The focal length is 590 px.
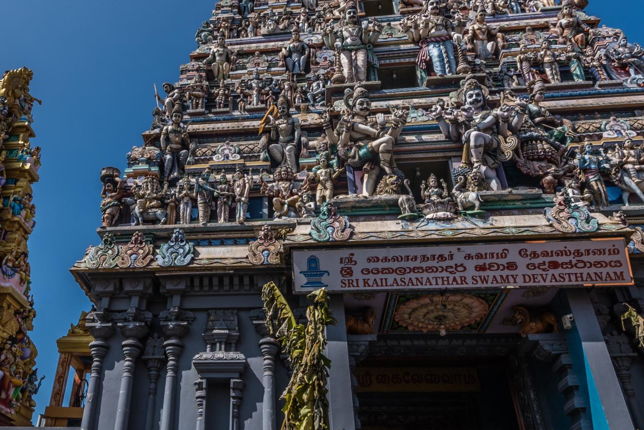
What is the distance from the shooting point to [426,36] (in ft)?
51.2

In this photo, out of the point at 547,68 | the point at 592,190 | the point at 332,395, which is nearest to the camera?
the point at 332,395

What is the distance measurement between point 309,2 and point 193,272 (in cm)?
1122

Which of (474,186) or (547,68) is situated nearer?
(474,186)

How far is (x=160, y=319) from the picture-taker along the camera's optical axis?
386 inches

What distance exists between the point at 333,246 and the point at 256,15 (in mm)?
10758

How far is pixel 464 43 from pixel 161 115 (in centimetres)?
813

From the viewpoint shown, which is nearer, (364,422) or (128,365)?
(128,365)

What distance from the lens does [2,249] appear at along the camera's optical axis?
586 inches

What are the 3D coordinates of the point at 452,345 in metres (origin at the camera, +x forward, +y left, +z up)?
(10.96, -2.22, -2.32)

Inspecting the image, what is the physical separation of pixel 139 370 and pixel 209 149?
563 centimetres

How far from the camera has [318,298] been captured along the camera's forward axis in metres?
6.84

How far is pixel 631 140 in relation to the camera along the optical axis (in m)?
12.9

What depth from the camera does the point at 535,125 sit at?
13.1 metres

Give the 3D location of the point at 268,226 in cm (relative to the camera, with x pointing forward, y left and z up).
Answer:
(1050, 100, -21)

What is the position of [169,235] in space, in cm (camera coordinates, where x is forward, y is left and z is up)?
(1060, 286, -38)

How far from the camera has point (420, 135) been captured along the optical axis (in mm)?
13001

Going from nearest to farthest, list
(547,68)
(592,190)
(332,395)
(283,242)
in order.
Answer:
(332,395), (283,242), (592,190), (547,68)

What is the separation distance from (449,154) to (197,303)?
604 cm

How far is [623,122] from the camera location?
44.7 ft

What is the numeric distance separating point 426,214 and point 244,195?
3747 mm

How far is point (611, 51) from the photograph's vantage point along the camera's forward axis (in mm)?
15570
